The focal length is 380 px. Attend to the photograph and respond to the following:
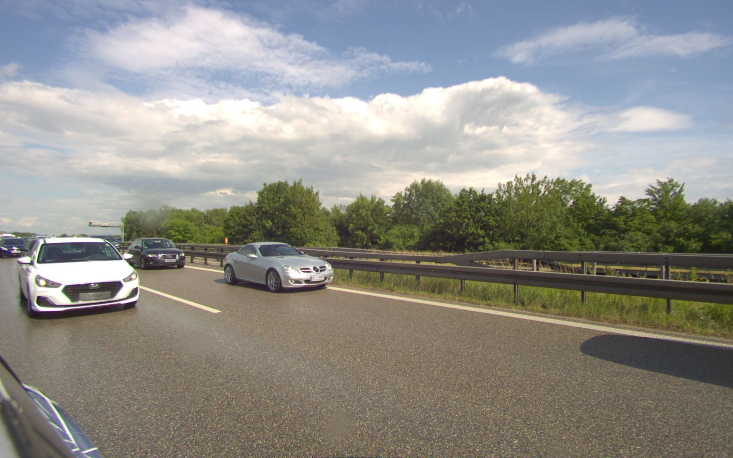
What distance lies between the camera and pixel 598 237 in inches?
1215

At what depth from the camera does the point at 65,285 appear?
7.10 meters

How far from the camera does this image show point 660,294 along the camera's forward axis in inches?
246

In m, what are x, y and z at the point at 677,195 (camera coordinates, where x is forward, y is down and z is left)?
(36.74, -3.03, -30.50)

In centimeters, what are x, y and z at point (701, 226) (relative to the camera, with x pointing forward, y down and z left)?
(2607, -6, -2333)

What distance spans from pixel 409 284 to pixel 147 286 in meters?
7.95

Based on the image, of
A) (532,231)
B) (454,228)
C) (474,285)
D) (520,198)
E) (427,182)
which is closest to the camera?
(474,285)

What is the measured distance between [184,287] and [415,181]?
38.5 metres

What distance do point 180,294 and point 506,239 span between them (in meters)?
32.1

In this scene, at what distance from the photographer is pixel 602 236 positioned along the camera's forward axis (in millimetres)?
31569

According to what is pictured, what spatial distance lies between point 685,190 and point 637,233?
9981 millimetres

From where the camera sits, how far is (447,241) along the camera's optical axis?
39439 millimetres

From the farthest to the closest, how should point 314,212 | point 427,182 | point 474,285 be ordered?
point 314,212
point 427,182
point 474,285

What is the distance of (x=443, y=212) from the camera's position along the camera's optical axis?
148ft

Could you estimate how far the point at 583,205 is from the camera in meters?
34.7

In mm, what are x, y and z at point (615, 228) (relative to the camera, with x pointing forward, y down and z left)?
(31160, 95, -20877)

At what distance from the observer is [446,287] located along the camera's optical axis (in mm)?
9684

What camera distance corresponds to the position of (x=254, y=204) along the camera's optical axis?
221 ft

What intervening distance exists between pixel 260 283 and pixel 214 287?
186 centimetres

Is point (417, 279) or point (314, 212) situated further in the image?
point (314, 212)

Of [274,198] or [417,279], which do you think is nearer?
[417,279]

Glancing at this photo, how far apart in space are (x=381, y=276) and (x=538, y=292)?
4.30 metres

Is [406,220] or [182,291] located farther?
[406,220]
